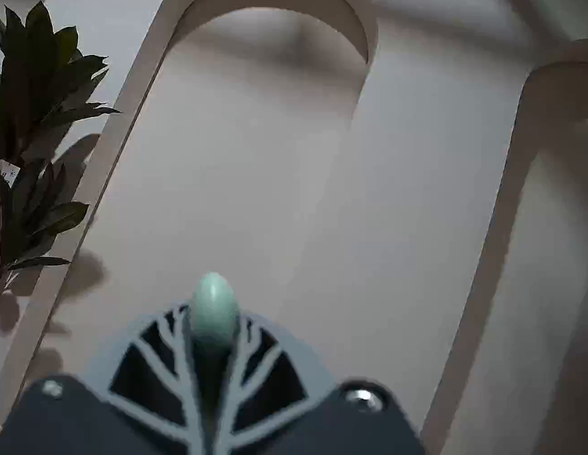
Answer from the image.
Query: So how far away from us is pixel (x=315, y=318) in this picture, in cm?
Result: 137.5 centimetres
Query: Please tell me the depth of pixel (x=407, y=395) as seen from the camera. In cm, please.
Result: 134.7 centimetres
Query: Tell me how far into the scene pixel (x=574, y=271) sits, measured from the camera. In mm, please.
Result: 1591 millimetres
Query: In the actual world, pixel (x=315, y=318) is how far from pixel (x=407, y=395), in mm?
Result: 344 millimetres
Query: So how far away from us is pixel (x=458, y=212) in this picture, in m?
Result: 1.419 metres
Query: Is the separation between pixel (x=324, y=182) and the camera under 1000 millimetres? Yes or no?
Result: No
